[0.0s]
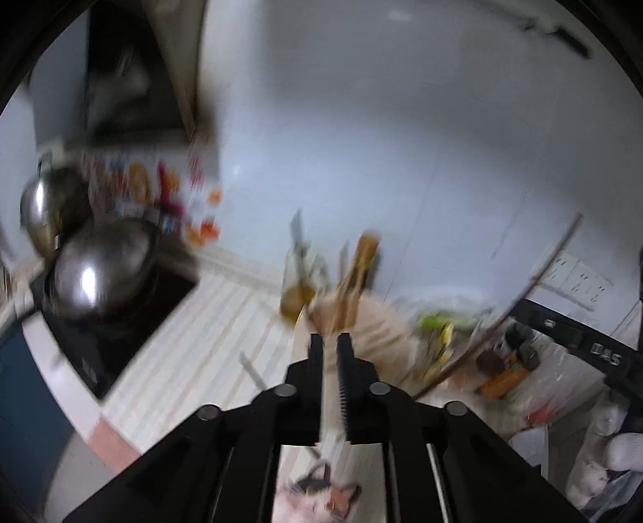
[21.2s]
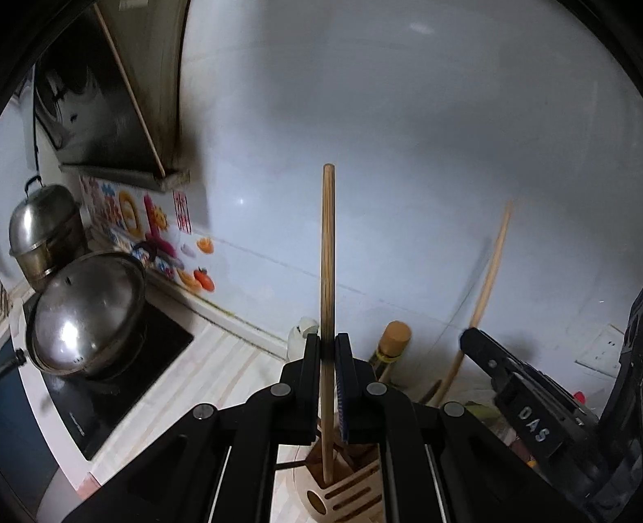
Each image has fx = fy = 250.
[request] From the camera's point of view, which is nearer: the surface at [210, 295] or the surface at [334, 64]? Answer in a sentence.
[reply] The surface at [334, 64] is closer.
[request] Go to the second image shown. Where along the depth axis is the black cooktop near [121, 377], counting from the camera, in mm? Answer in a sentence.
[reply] It's roughly 353 mm from the lens.
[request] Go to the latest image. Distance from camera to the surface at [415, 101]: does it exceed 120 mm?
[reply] yes
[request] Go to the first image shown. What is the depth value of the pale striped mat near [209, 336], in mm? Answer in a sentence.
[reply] The pale striped mat near [209, 336] sits about 464 mm away.
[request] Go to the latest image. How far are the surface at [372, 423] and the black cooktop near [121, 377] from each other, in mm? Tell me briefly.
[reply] About 553 mm, straight-line.
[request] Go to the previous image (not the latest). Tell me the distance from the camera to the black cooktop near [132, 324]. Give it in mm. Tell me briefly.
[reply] About 422 mm.
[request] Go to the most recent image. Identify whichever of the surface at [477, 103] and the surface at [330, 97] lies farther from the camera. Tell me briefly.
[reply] Probably the surface at [330, 97].
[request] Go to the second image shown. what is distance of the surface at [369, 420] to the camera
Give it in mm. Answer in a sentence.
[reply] It's about 65 mm away.
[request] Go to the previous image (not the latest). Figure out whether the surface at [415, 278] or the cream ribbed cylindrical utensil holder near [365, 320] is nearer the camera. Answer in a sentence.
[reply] The closer one is the cream ribbed cylindrical utensil holder near [365, 320].
